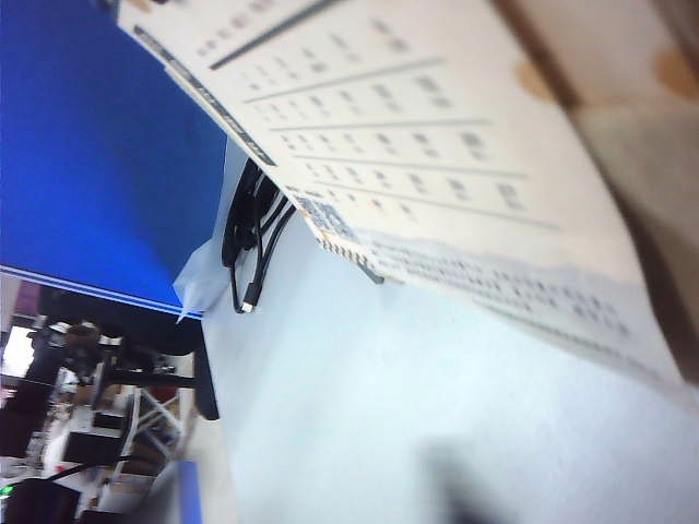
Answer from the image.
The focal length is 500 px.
Query: Give the horizontal offset in the image from the fingertips to the page at (404, 120). In meters, please. Return JSON. Positive means right.
Result: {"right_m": 0.016}
Query: How far is it, along the gripper's heading, from the fingertips to the page at (404, 120)? In meters, please. Return JSON.
Result: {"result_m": 0.016}
Query: How far up or down in the gripper frame must the TCP shift to be aligned with the page at (404, 120)? In meters, please. Return JSON. Use signs: + is up.
Result: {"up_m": 0.060}
